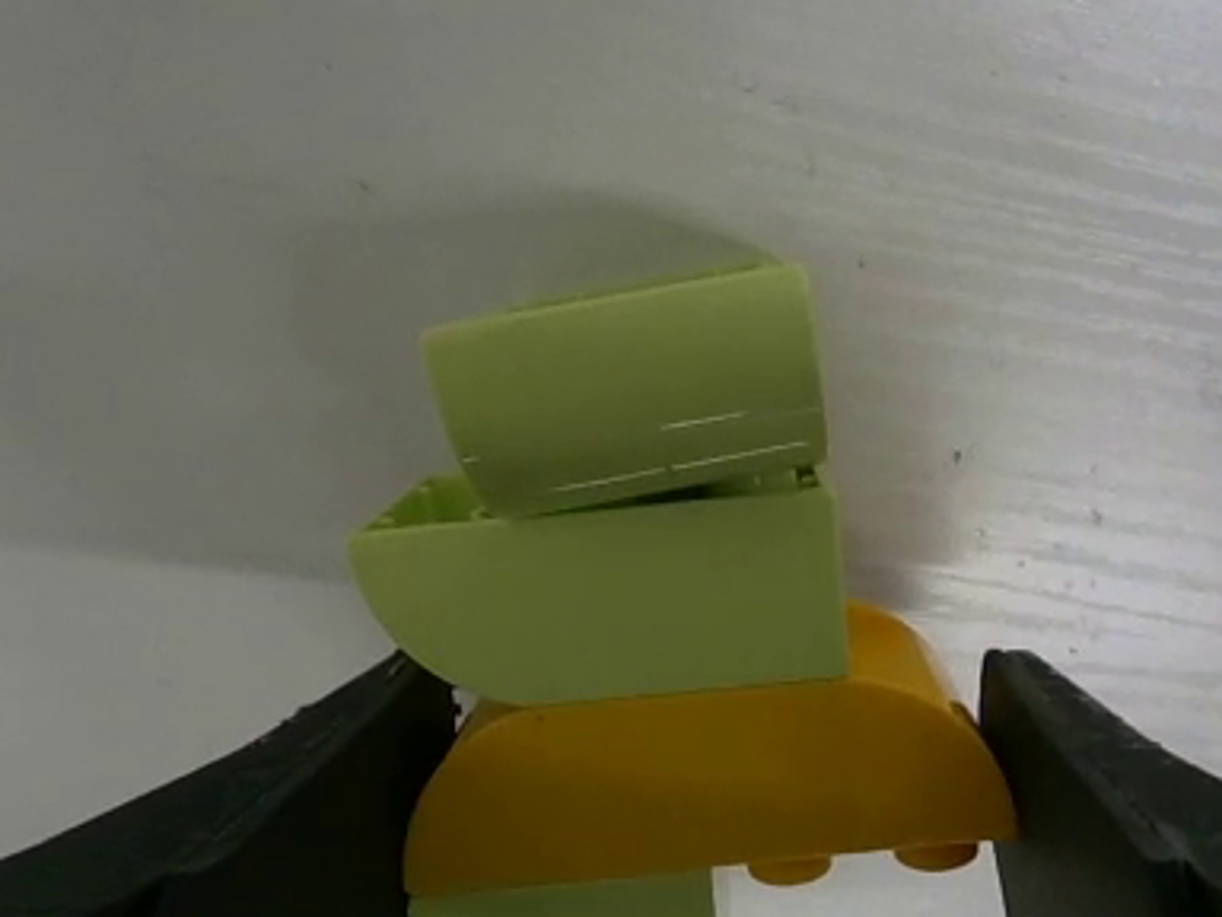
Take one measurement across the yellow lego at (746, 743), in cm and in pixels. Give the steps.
True size ~ 5.4 cm
Edge pixels: (436, 772), (972, 723)
Size in the image = sqrt((972 - 436)**2 + (772 - 723)**2) = 538 px
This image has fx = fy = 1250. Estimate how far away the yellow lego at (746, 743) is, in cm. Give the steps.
Distance = focal length * true size / size in the image = 1250 * 5.4 / 538 = 12.5 cm
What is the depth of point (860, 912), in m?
0.190
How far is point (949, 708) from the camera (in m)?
0.126
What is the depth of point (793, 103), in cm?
13.5
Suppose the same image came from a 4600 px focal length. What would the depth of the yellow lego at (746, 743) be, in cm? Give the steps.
Distance = focal length * true size / size in the image = 4600 * 5.4 / 538 = 46.2 cm
